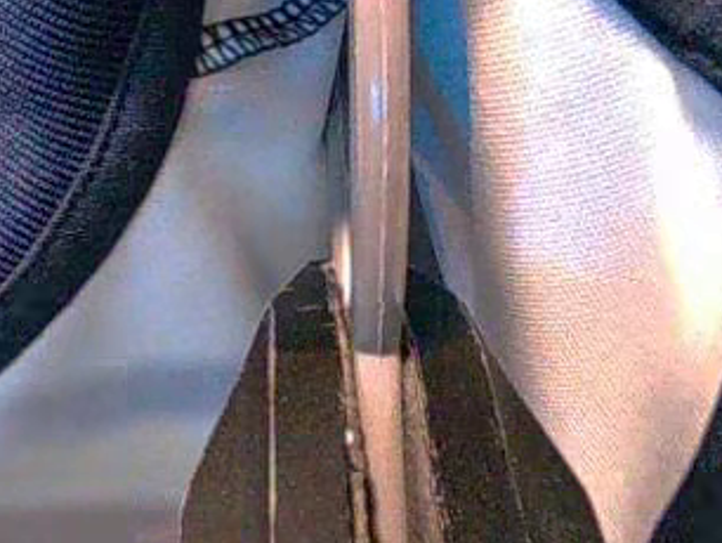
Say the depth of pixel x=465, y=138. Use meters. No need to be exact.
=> About 0.12 m from the camera.
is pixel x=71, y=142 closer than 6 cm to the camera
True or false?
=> false
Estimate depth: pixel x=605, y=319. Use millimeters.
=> Approximately 121 mm.
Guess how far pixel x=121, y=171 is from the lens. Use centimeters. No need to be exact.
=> 10 cm, roughly.
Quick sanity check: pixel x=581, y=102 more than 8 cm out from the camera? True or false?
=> true
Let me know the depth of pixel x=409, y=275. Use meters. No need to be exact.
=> Depth: 0.10 m.
